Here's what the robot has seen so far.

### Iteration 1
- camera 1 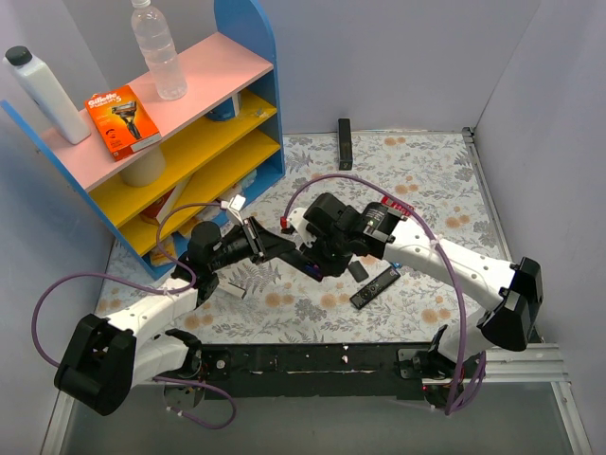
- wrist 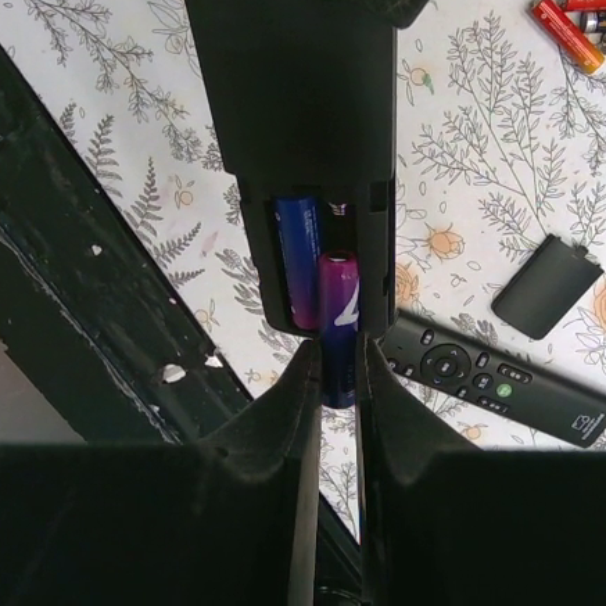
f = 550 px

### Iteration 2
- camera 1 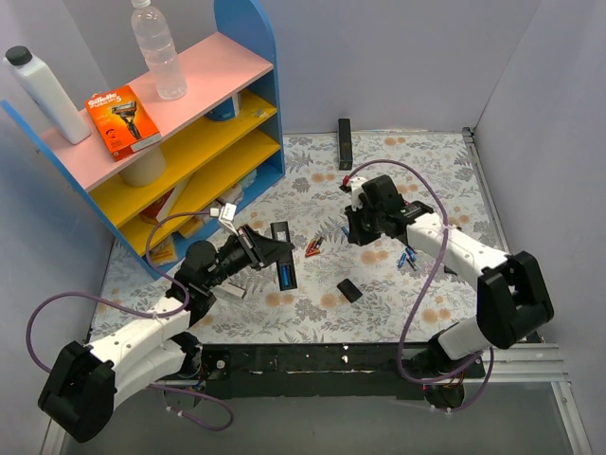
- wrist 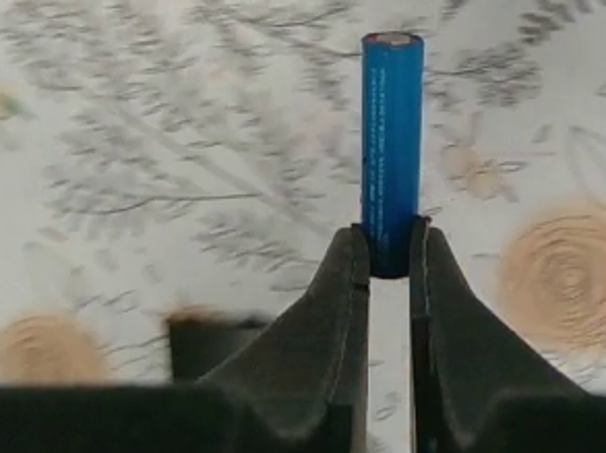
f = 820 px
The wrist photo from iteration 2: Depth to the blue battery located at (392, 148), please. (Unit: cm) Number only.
13.6
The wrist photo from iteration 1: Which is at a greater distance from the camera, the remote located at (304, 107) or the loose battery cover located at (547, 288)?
loose battery cover
